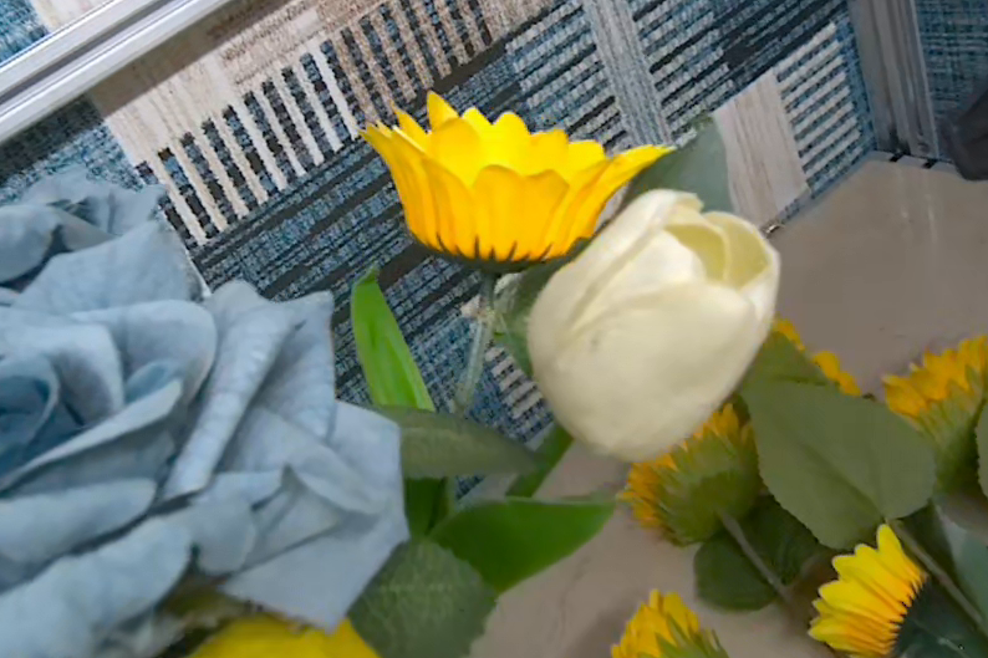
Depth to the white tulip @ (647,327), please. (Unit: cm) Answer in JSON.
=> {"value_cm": 13.7}
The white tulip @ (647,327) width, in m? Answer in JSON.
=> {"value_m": 0.045}
